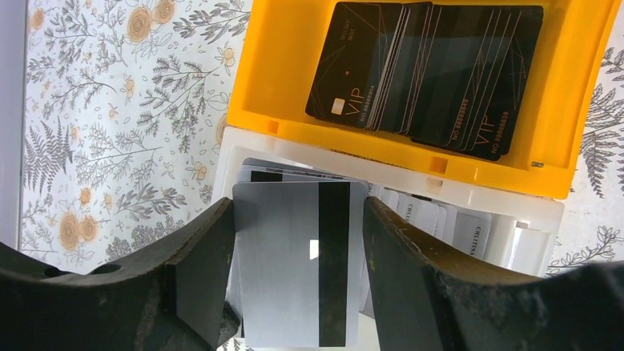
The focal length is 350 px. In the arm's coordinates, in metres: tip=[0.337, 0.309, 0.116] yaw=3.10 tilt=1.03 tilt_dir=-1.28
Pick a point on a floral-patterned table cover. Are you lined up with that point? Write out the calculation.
Floral-patterned table cover: at (138, 26)
Where the gripper would land, going straight down: (298, 205)
Gap right in the image ≈ -0.256 m
Gap up in the image ≈ 0.184 m
Image right, in the arm's axes = (cos(yaw), sin(yaw)) = (cos(3.10), sin(3.10)) = (-0.999, 0.042)
Image up, in the arm's axes = (-sin(yaw), cos(yaw)) = (-0.042, -0.999)
Move = gap right · image right + gap up · image up = -0.256 · (-0.999, 0.042) + 0.184 · (-0.042, -0.999) = (0.248, -0.195) m
New position = tip + move = (0.337, 0.309) + (0.248, -0.195) = (0.585, 0.114) m
Distance to move = √(0.248² + (-0.195)²) = 0.315 m
Lined up (within 0.02 m)? 0.315 ≥ 0.02, so no
